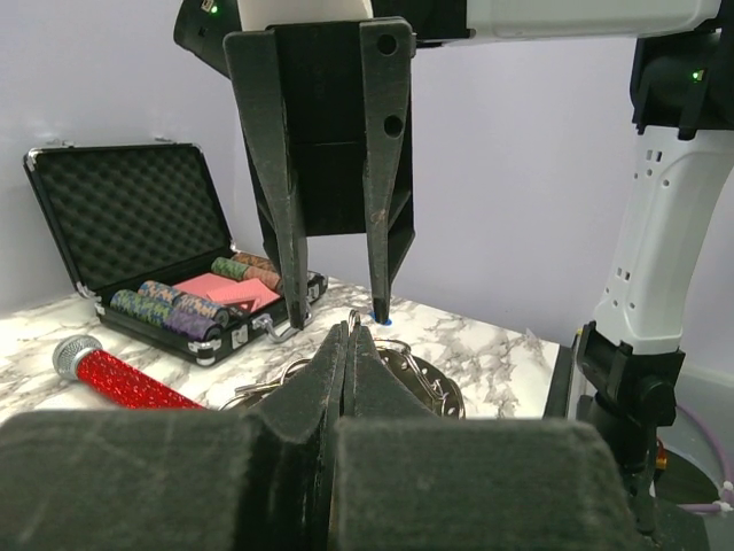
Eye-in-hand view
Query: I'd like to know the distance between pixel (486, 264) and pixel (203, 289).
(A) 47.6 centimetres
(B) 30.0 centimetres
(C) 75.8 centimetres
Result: A
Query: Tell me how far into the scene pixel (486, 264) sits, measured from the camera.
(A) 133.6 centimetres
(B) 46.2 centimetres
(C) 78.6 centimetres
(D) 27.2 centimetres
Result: C
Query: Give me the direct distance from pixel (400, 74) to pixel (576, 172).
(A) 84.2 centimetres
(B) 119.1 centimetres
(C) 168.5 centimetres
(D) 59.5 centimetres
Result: D
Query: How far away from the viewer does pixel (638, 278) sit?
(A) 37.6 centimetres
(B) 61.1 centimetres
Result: A
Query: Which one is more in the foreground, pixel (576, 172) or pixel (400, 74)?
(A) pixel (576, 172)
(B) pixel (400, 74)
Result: B
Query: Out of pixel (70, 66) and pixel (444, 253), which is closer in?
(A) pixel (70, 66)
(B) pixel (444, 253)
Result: A
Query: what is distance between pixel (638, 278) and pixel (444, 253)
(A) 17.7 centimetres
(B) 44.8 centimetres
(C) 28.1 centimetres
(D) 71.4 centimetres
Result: B
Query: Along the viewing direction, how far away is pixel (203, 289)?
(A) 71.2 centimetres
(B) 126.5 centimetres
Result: A
